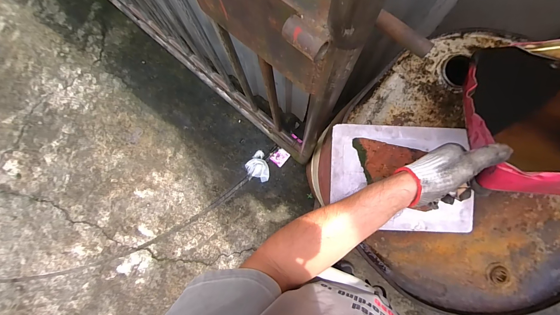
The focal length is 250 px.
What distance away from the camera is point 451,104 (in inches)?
20.60

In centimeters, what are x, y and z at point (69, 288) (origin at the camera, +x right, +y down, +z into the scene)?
(-129.7, 80.7, 155.1)

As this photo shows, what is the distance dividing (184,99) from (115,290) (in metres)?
1.249

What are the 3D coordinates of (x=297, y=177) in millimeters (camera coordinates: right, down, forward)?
(104, 123, 1518)

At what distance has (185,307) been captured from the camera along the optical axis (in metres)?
0.304

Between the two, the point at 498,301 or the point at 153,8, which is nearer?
the point at 498,301

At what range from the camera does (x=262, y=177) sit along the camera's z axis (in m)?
1.534

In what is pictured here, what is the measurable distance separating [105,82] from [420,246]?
2.038 m

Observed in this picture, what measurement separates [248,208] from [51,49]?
1831 millimetres

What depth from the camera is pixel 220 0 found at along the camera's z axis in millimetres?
391

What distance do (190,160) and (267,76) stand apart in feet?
3.764

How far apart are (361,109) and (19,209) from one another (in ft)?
7.321

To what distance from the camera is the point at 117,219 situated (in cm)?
158.0

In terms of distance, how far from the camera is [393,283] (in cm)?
52.3

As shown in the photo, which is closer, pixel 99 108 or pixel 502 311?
pixel 502 311

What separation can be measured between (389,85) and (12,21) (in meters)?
2.768

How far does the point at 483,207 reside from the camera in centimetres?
52.0

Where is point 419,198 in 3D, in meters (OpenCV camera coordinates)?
(0.191, 0.057, 0.344)

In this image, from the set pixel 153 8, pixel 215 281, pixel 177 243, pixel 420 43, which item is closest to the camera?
pixel 420 43

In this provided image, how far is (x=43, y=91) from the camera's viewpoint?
175.2 cm

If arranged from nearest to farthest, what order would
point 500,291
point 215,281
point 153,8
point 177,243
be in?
point 215,281
point 500,291
point 153,8
point 177,243

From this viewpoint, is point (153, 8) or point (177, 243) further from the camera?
point (177, 243)

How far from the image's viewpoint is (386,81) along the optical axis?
1.763 ft
